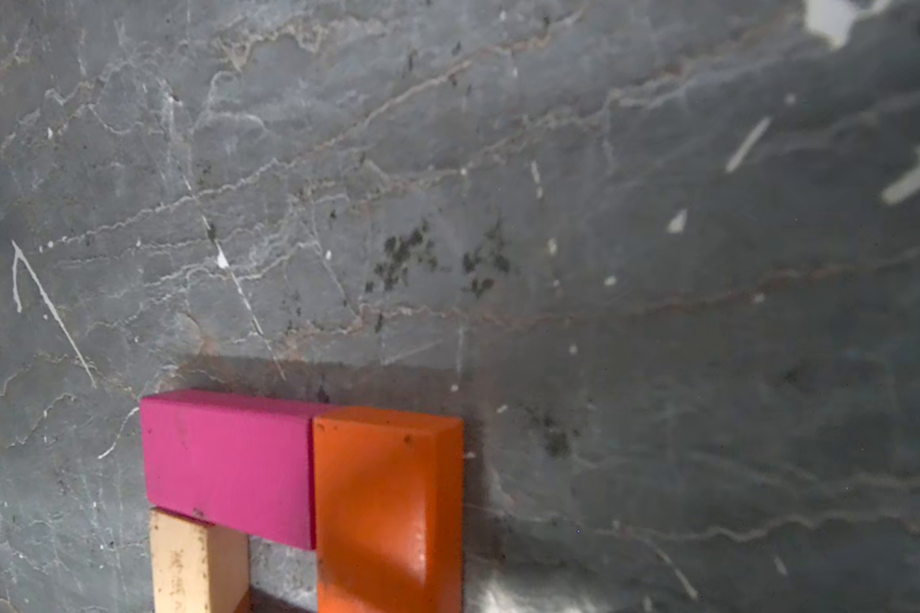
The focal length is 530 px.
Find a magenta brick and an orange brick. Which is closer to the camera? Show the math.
Magenta brick: at (222, 446), depth ≈ 12.7 cm
Orange brick: at (385, 455), depth ≈ 10.2 cm
Compare the depths: 10.2 < 12.7
Closer to the camera: orange brick
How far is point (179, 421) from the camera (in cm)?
13.4
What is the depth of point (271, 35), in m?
0.124
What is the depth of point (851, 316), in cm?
7.5
